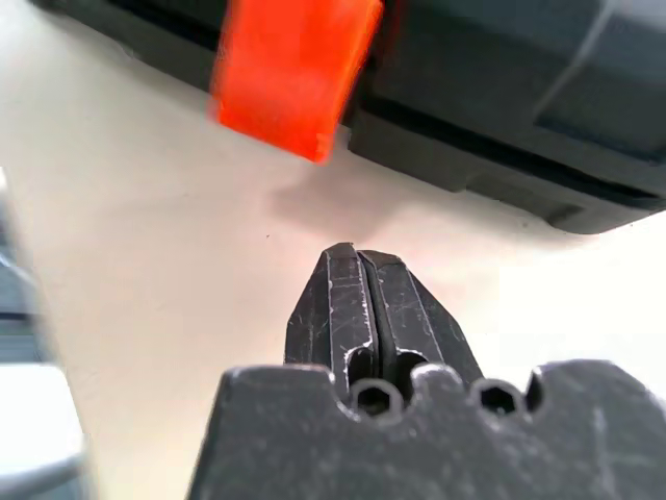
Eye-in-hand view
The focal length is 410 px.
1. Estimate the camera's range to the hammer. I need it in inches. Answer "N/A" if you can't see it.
N/A
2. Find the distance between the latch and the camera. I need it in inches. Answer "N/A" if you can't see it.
3.1
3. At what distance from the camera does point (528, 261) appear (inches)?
5.6
